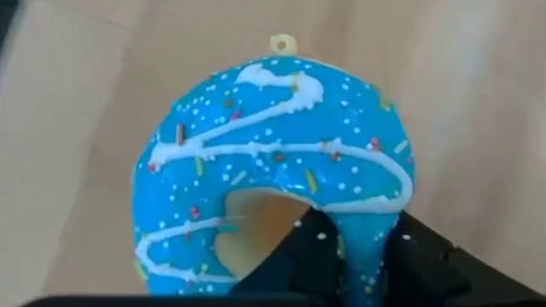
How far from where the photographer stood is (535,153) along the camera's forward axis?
12.7 cm

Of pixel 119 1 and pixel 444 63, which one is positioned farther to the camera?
pixel 119 1

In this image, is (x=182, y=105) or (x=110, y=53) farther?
(x=110, y=53)

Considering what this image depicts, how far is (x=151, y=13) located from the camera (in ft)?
0.503

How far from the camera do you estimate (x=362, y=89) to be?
0.288 ft

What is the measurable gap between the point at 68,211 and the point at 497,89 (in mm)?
158

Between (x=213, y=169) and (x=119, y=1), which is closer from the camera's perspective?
(x=213, y=169)

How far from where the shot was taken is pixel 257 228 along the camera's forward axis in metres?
0.102

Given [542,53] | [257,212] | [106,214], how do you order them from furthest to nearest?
[106,214]
[542,53]
[257,212]

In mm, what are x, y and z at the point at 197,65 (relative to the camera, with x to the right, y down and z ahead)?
(-27, -32, 149)

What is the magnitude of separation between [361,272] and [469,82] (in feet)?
0.275

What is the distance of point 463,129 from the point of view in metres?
0.131

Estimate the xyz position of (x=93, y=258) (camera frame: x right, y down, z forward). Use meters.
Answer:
(-0.064, 0.038, 0.154)

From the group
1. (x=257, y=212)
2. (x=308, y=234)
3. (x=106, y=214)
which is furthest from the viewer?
(x=106, y=214)

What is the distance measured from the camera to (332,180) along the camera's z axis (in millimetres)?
84

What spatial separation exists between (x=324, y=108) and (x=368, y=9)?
0.071 metres

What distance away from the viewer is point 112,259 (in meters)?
0.152

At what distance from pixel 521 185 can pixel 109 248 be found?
145 mm

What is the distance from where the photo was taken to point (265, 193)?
99 mm

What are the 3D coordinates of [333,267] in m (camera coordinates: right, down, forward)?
(0.010, 0.019, 0.069)

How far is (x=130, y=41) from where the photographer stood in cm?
15.4

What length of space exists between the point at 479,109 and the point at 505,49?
2.2 cm

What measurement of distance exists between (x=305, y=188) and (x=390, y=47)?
75mm
